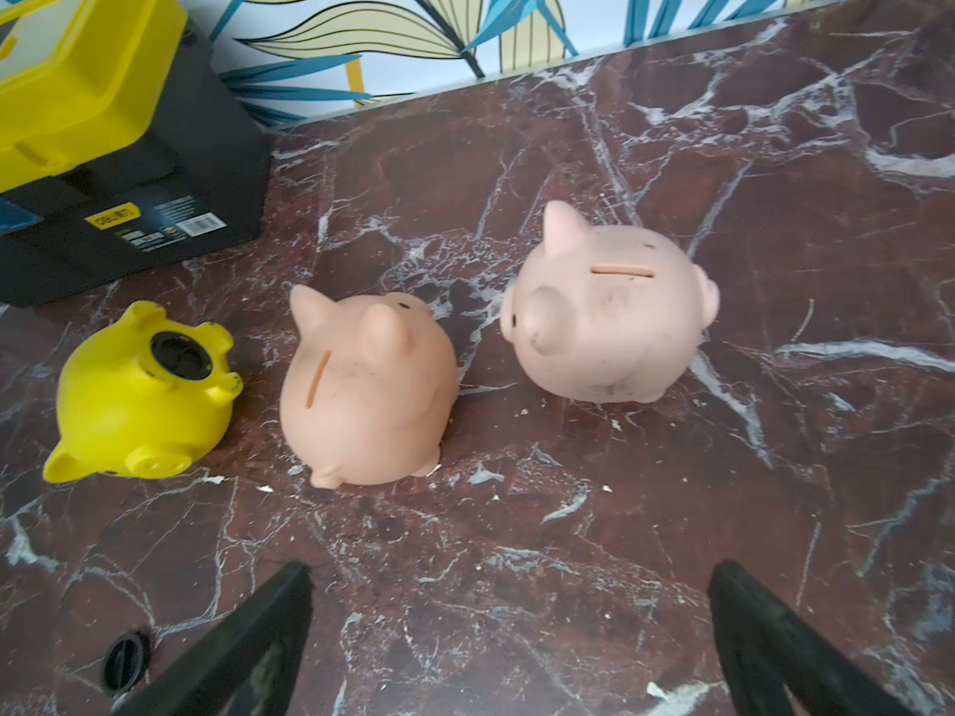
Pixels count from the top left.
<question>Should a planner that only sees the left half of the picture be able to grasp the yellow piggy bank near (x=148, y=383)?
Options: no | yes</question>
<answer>yes</answer>
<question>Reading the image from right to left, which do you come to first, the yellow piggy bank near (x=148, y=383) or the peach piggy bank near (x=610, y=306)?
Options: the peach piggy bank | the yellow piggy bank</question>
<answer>the peach piggy bank</answer>
